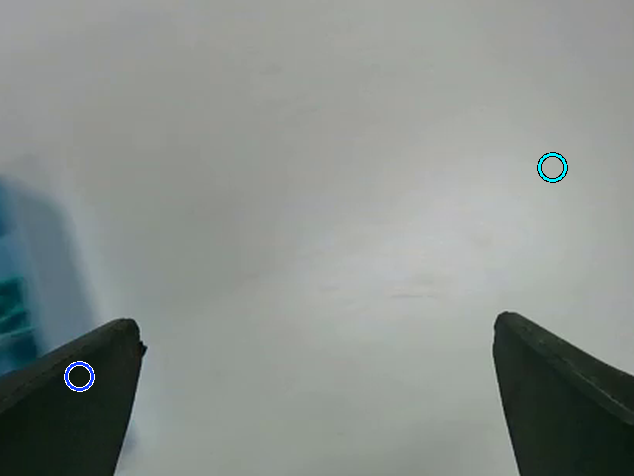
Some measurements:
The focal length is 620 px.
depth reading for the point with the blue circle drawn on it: 11.6 centimetres.
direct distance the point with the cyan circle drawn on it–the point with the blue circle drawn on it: 33.8 centimetres.
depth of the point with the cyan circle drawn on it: 38.4 centimetres.
